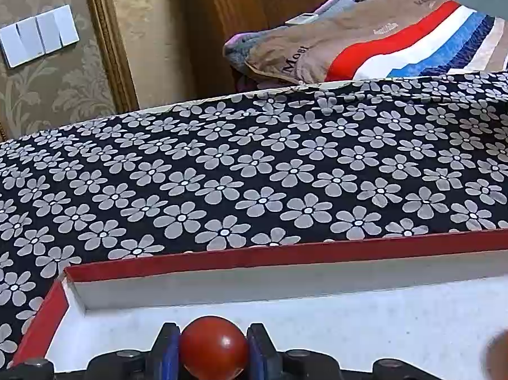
**Question:** To set a sponge in the same half of the image as the part of the red-rimmed white tray at (430, 301), should the robot put it in the right or left half?
A. left B. right
**Answer:** B

**Question:** Moving the red-rimmed white tray at (430, 301) which way, left or right, would make it more off-centre in the picture?
A. right B. left
**Answer:** A

